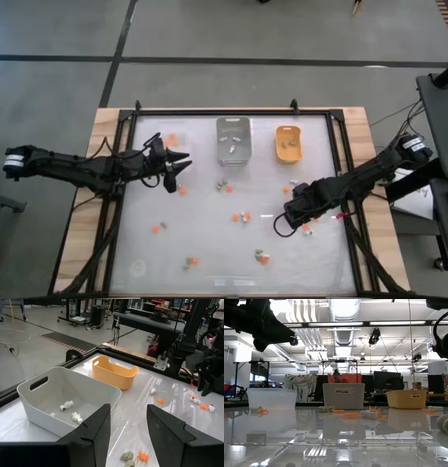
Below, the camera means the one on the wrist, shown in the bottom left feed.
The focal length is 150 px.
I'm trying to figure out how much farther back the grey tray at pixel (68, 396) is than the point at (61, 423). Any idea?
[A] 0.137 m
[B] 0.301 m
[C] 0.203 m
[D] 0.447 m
[A] 0.137 m
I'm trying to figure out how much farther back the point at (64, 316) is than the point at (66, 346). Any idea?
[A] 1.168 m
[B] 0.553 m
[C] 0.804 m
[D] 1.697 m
[D] 1.697 m
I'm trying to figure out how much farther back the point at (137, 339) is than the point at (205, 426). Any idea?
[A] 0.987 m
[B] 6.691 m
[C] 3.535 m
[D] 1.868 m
[C] 3.535 m
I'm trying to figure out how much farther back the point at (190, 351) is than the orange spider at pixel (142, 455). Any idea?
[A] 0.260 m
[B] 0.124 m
[A] 0.260 m
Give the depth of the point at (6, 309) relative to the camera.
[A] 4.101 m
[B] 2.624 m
[A] 4.101 m
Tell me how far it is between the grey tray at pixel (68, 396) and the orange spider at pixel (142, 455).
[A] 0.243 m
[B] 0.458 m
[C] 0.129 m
[A] 0.243 m
